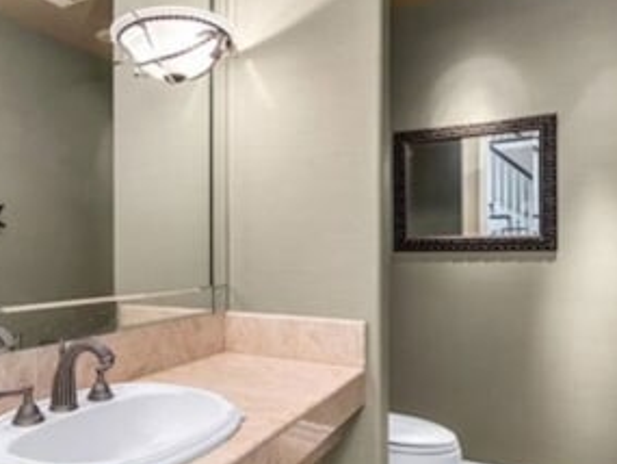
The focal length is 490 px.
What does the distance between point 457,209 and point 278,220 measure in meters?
1.21

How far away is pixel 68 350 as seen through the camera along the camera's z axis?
108 centimetres

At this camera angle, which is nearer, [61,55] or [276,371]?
[61,55]

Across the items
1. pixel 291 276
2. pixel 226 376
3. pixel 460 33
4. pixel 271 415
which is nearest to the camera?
pixel 271 415

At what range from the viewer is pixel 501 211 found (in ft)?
8.47

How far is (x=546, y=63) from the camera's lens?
8.31 feet

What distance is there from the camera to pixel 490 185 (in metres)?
2.59

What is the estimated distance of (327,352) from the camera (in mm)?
1653

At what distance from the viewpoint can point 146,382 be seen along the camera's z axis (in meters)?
1.34

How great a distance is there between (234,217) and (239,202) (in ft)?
0.19

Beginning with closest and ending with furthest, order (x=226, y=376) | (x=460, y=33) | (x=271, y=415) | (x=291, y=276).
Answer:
1. (x=271, y=415)
2. (x=226, y=376)
3. (x=291, y=276)
4. (x=460, y=33)

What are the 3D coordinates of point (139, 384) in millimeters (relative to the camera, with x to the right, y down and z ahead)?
(-472, 422, 1276)

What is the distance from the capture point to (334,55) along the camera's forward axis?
5.62 ft

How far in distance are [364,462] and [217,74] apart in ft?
4.82

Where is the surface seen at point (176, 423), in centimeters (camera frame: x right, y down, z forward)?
(-35, 50, 122)

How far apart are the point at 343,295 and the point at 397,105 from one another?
1.45 metres

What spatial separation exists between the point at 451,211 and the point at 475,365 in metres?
0.77

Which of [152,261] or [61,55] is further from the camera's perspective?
[152,261]

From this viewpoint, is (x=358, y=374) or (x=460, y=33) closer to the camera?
(x=358, y=374)

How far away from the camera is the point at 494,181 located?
102 inches

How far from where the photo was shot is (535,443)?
2.49 metres

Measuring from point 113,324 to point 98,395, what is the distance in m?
0.29

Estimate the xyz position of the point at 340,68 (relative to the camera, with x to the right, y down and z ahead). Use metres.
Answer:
(0.08, -0.53, 1.70)
